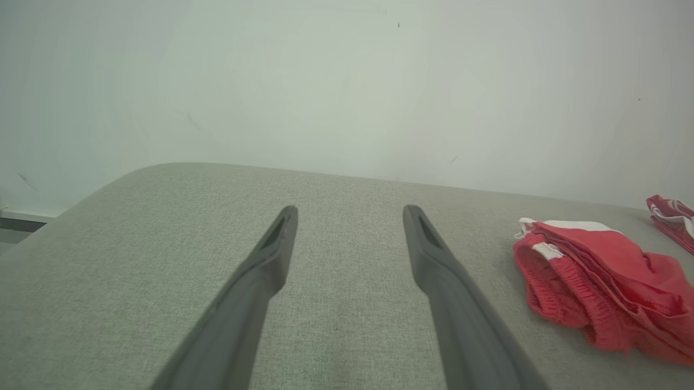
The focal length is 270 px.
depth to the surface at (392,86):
0.532 m
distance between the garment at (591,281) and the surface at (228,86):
0.624 m
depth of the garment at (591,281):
0.209 m
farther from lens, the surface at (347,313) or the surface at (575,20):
the surface at (575,20)
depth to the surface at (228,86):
0.523 m
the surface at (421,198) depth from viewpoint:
0.391 m
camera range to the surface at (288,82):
0.523 m
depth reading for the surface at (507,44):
0.497 m
